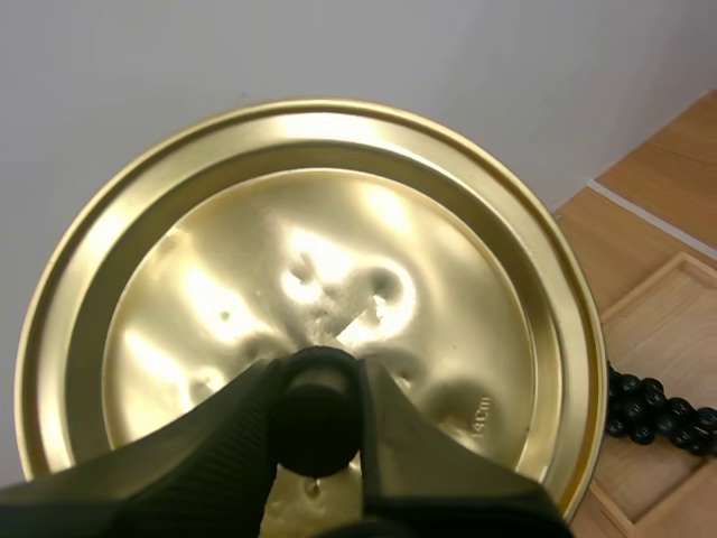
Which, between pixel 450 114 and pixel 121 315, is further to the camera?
pixel 450 114

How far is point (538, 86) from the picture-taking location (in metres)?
0.412

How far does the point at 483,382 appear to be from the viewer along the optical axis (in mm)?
141

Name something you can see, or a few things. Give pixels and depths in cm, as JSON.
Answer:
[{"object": "lid", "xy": [337, 248], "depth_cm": 14.2}]

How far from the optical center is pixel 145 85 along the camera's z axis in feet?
0.752

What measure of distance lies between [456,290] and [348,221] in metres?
0.042

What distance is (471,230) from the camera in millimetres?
142

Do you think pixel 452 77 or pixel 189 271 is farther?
pixel 452 77

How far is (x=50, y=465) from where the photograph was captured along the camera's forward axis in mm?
127

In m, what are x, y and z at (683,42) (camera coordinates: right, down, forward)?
(0.371, -0.264, 0.505)

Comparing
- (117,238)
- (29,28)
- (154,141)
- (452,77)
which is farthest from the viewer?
(452,77)

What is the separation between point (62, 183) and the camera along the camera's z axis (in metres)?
0.238

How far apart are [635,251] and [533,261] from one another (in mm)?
473

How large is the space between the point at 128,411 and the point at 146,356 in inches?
0.72

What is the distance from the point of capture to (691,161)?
22.21 inches

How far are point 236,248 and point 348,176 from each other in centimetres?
4.3

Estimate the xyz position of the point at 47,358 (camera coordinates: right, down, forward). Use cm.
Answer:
(-9.5, 2.7, 12.9)

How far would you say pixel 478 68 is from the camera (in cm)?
35.5
